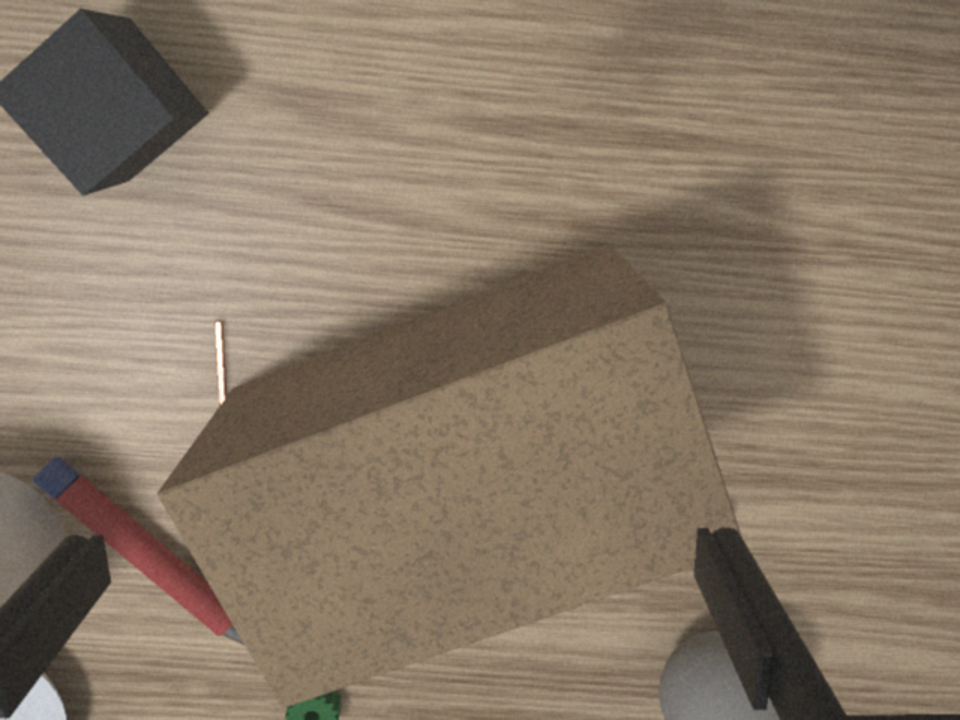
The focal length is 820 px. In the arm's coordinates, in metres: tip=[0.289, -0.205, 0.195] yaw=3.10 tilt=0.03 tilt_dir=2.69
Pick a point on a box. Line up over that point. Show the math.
Box: at (452, 477)
Going straight down, the gripper lands at: (432, 275)
Error right in the picture ≈ 0.008 m
Error up in the picture ≈ -0.044 m
Picture right, in the arm's axes = (cos(yaw), sin(yaw)) = (cos(3.10), sin(3.10)) = (-0.999, 0.042)
Picture up, in the arm's axes = (-sin(yaw), cos(yaw)) = (-0.042, -0.999)
Move = error right · picture right + error up · picture up = 0.008 · (-0.999, 0.042) + (-0.044) · (-0.042, -0.999) = (-0.006, 0.044) m
Target = tip + move = (0.289, -0.205) + (-0.006, 0.044) = (0.283, -0.161) m
Distance to move = √((-0.006)² + 0.044²) = 0.044 m
Already lined up (within 0.02 m)? 0.044 ≥ 0.02, so no
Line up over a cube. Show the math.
Cube: at (99, 101)
Going straight down, the gripper lands at: (432, 275)
Error right in the picture ≈ -0.104 m
Error up in the picture ≈ 0.069 m
Picture right, in the arm's axes = (cos(yaw), sin(yaw)) = (cos(3.10), sin(3.10)) = (-0.999, 0.042)
Picture up, in the arm's axes = (-sin(yaw), cos(yaw)) = (-0.042, -0.999)
Move = error right · picture right + error up · picture up = -0.104 · (-0.999, 0.042) + 0.069 · (-0.042, -0.999) = (0.101, -0.073) m
Target = tip + move = (0.289, -0.205) + (0.101, -0.073) = (0.390, -0.278) m
Distance to move = √(0.101² + (-0.073)²) = 0.125 m
Already lined up (within 0.02 m)? 0.125 ≥ 0.02, so no
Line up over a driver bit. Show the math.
Driver bit: at (221, 360)
Going straight down, the gripper lands at: (432, 275)
Error right in the picture ≈ -0.088 m
Error up in the picture ≈ -0.034 m
Picture right, in the arm's axes = (cos(yaw), sin(yaw)) = (cos(3.10), sin(3.10)) = (-0.999, 0.042)
Picture up, in the arm's axes = (-sin(yaw), cos(yaw)) = (-0.042, -0.999)
Move = error right · picture right + error up · picture up = -0.088 · (-0.999, 0.042) + (-0.034) · (-0.042, -0.999) = (0.089, 0.030) m
Target = tip + move = (0.289, -0.205) + (0.089, 0.030) = (0.378, -0.175) m
Distance to move = √(0.089² + 0.030²) = 0.094 m
Already lined up (within 0.02 m)? 0.094 ≥ 0.02, so no
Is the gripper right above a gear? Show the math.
Gear: at (317, 708)
Going straight down, the gripper lands at: (432, 275)
Error right in the picture ≈ -0.061 m
Error up in the picture ≈ -0.205 m
Picture right, in the arm's axes = (cos(yaw), sin(yaw)) = (cos(3.10), sin(3.10)) = (-0.999, 0.042)
Picture up, in the arm's axes = (-sin(yaw), cos(yaw)) = (-0.042, -0.999)
Move = error right · picture right + error up · picture up = -0.061 · (-0.999, 0.042) + (-0.205) · (-0.042, -0.999) = (0.070, 0.202) m
Target = tip + move = (0.289, -0.205) + (0.070, 0.202) = (0.359, -0.003) m
Distance to move = √(0.070² + 0.202²) = 0.214 m
Lined up (within 0.02 m)? 0.214 ≥ 0.02, so no
